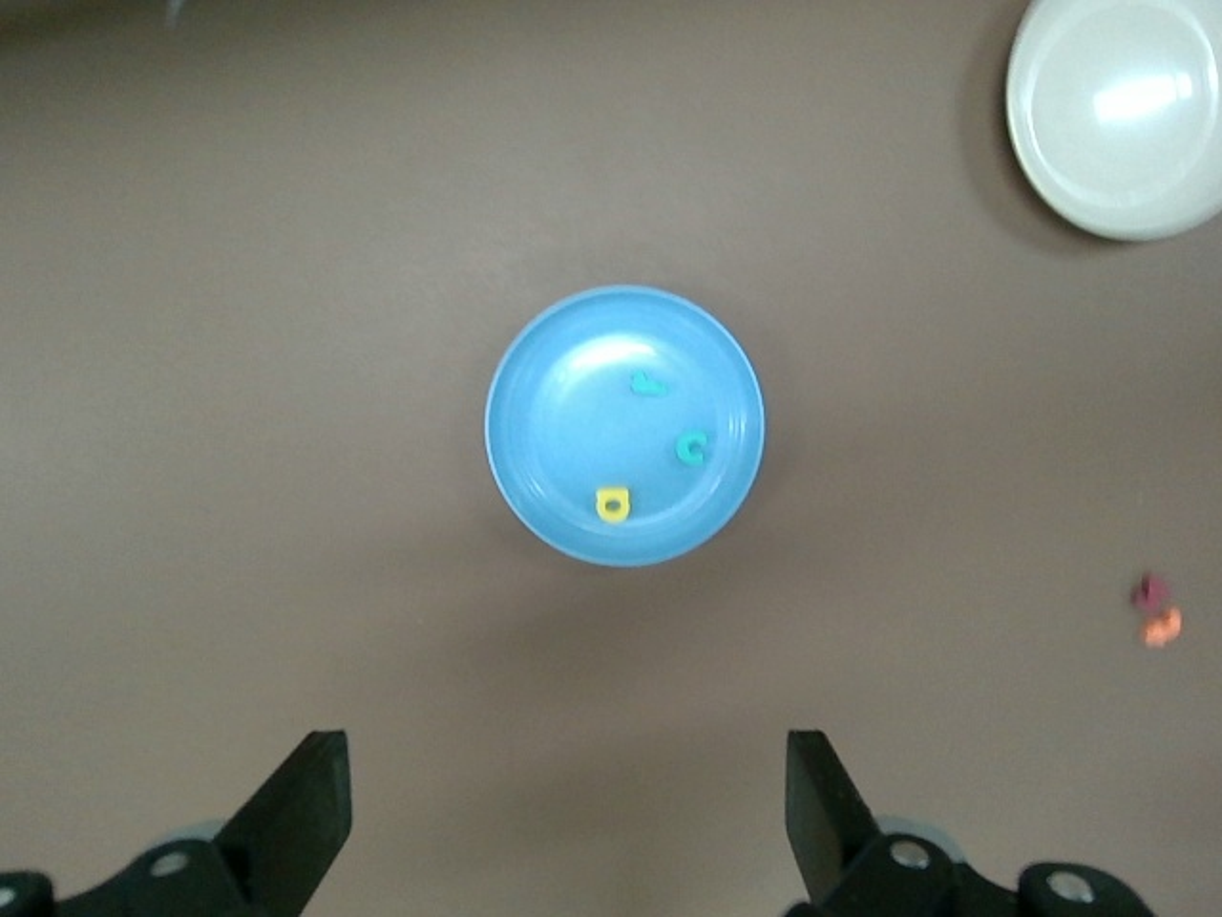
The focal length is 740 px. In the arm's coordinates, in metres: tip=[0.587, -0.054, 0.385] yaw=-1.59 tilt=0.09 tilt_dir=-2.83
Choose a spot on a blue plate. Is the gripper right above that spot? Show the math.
Blue plate: pixel (625, 402)
Spot straight below the gripper: (586, 460)
Error right in the image ≈ 0.029 m
Error up in the image ≈ 0.042 m
Image right, in the arm's axes = (cos(yaw), sin(yaw)) = (cos(-1.59), sin(-1.59)) = (-0.019, -1.000)
Image up, in the arm's axes = (-sin(yaw), cos(yaw)) = (1.000, -0.019)
Move = error right × image right + error up × image up = 0.029 × (-0.019, -1.000) + 0.042 × (1.000, -0.019) = (0.041, -0.030) m
Target = tip + move = (0.587, -0.054) + (0.041, -0.030) = (0.628, -0.084) m
Distance to move = √(0.041² + (-0.030)²) = 0.051 m
Lined up (within 0.02 m)? 0.051 ≥ 0.02, so no
